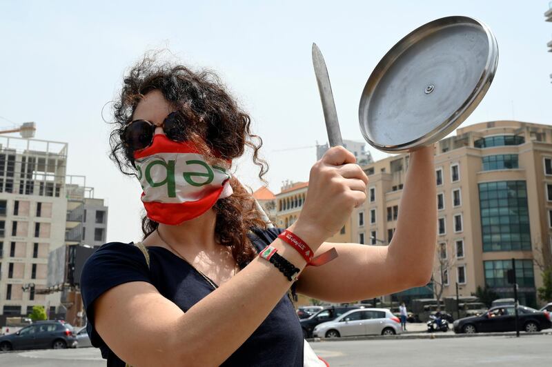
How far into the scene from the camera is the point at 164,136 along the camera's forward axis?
5.95ft

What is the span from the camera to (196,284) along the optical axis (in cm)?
169

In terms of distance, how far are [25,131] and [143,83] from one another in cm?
7545

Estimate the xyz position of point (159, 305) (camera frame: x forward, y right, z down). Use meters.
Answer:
(1.45, -0.27, 0.29)

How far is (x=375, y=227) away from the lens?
7462cm

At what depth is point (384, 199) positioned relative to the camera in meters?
74.1

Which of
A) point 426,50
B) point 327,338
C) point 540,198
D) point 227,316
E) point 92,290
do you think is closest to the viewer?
point 227,316

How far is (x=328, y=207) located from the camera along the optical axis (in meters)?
1.37

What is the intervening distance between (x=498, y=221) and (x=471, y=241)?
3.37m

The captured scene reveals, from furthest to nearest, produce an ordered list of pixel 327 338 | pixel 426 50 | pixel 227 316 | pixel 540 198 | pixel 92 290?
pixel 540 198 > pixel 327 338 > pixel 426 50 > pixel 92 290 > pixel 227 316

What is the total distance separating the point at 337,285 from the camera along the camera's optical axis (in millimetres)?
2020

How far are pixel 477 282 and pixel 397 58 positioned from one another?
64.1 metres

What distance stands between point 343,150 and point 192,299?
23.2 inches

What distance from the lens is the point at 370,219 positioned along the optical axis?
76.0 metres

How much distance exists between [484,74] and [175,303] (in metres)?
0.98

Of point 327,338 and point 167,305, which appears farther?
point 327,338

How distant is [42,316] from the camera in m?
61.0

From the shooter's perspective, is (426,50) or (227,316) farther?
(426,50)

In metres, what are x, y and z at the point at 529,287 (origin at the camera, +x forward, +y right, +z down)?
(60.34, 24.79, 10.15)

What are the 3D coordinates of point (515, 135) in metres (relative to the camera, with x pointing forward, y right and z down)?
(65.19, 25.32, -5.06)

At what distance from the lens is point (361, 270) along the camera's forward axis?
2012 millimetres

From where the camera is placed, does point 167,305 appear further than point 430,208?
No

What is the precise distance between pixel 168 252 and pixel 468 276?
213 feet
